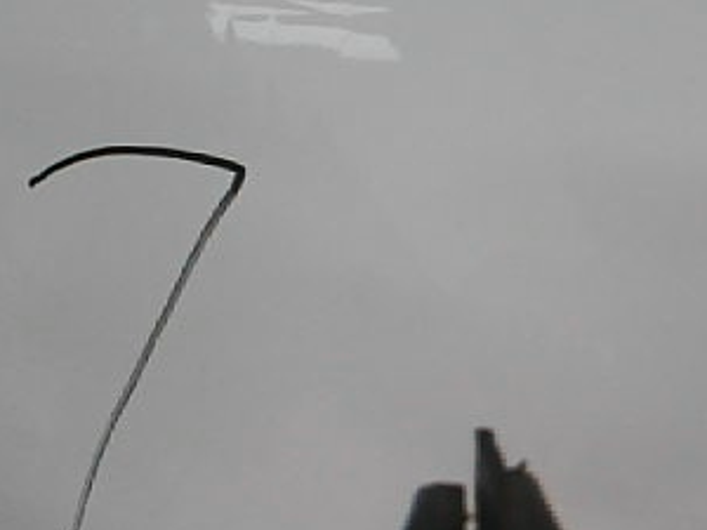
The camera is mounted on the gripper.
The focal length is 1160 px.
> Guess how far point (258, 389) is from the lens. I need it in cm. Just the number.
42.7
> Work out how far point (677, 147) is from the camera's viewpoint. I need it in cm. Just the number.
34.4
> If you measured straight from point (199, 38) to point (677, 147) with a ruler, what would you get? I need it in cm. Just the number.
18.3
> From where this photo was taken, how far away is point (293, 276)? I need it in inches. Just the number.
16.4
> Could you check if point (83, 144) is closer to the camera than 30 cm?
no
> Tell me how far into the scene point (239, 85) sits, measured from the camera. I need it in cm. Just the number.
42.3
